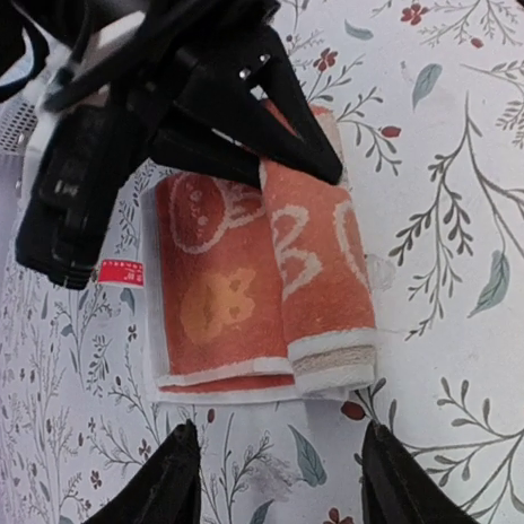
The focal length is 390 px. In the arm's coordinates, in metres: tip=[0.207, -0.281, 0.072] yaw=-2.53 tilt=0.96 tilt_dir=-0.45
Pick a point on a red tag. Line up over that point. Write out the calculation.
Red tag: pixel (119, 272)
Spot straight below the gripper: (374, 418)
Error right in the image ~ -0.142 m
Error up in the image ~ 0.079 m
Image right, in the arm's axes = (cos(yaw), sin(yaw)) = (cos(-2.53), sin(-2.53)) = (-0.819, -0.574)
Image up, in the arm's axes = (-sin(yaw), cos(yaw)) = (0.574, -0.819)
Move = error right * image right + error up * image up = -0.142 * (-0.819, -0.574) + 0.079 * (0.574, -0.819) = (0.162, 0.017) m
Goal = tip + move = (0.207, -0.281) + (0.162, 0.017) = (0.369, -0.264) m
Length of the move = sqrt(0.162**2 + 0.017**2) = 0.163 m
Lined up before the move (within 0.02 m)? 0.163 >= 0.02, so no
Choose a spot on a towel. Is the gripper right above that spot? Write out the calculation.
Towel: pixel (262, 312)
Spot straight below the gripper: (374, 418)
Error right in the image ~ -0.045 m
Error up in the image ~ 0.049 m
Image right, in the arm's axes = (cos(yaw), sin(yaw)) = (cos(-2.53), sin(-2.53)) = (-0.819, -0.574)
Image up, in the arm's axes = (-sin(yaw), cos(yaw)) = (0.574, -0.819)
Move = error right * image right + error up * image up = -0.045 * (-0.819, -0.574) + 0.049 * (0.574, -0.819) = (0.065, -0.014) m
Goal = tip + move = (0.207, -0.281) + (0.065, -0.014) = (0.272, -0.295) m
Length of the move = sqrt(0.065**2 + (-0.014)**2) = 0.066 m
Lined up (within 0.02 m)? 0.066 >= 0.02, so no
